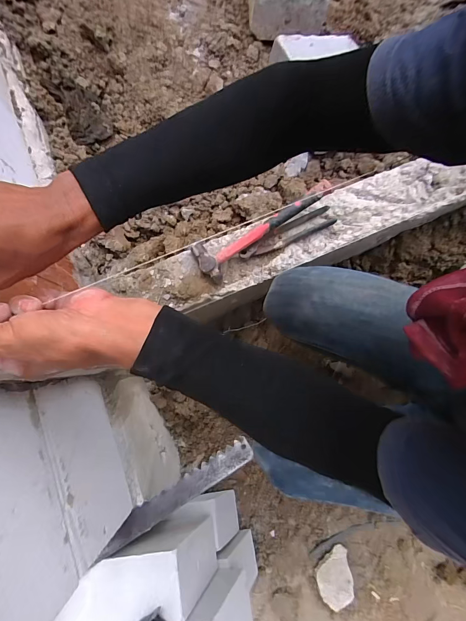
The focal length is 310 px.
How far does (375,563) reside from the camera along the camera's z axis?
79.3 centimetres

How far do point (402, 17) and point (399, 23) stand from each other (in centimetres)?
2.0

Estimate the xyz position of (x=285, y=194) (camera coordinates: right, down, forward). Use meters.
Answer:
(0.127, -0.279, 0.755)

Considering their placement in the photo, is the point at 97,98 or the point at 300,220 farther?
the point at 97,98

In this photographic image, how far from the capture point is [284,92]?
30.5 cm

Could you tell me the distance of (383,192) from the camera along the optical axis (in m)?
0.67

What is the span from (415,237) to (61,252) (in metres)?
0.76

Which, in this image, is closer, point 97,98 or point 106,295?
point 106,295

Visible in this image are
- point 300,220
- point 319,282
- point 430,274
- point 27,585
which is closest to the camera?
point 27,585

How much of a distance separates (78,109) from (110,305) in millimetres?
725

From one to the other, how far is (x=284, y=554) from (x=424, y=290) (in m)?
0.88

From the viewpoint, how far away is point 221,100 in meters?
0.30

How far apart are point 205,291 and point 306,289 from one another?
0.699 feet

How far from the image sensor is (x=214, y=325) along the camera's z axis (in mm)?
798

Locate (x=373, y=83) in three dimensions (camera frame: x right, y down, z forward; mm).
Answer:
(108, -175, 242)

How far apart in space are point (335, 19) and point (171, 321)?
115.6 cm

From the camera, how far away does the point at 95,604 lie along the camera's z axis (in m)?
0.49

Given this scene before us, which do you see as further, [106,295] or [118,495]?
[118,495]

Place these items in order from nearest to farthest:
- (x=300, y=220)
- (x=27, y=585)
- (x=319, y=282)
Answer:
(x=27, y=585) < (x=319, y=282) < (x=300, y=220)

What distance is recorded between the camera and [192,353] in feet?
0.85

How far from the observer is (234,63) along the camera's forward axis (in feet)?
2.64

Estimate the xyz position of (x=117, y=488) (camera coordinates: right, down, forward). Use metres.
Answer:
(-0.201, 0.308, 0.544)

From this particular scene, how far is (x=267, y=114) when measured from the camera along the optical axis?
315 millimetres
